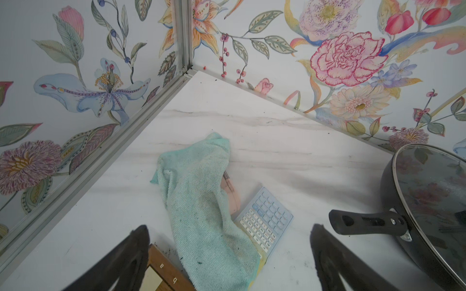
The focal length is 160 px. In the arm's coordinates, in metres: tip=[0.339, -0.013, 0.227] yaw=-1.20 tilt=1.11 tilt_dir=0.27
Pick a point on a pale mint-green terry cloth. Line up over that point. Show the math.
Pale mint-green terry cloth: at (217, 253)
Spot straight below the gripper: (207, 255)
Offset right in the image ≈ 0.015 m
Offset up in the image ≈ 0.003 m
Image right, in the arm's axes = (cos(yaw), sin(yaw)) = (cos(-1.20), sin(-1.20)) = (0.362, -0.932)
Image up, in the arm's axes = (-sin(yaw), cos(yaw)) = (0.932, 0.362)
Move = offset right × image right + offset up × image up = 0.015 × (0.362, -0.932) + 0.003 × (0.932, 0.362) = (0.008, -0.013) m
Target = tip + move = (0.339, -0.013) + (0.008, -0.013) = (0.347, -0.026) m
Distance to move = √(0.008² + (-0.013)²) = 0.015 m
Already lined up (within 0.02 m)? 0.015 < 0.02, so yes
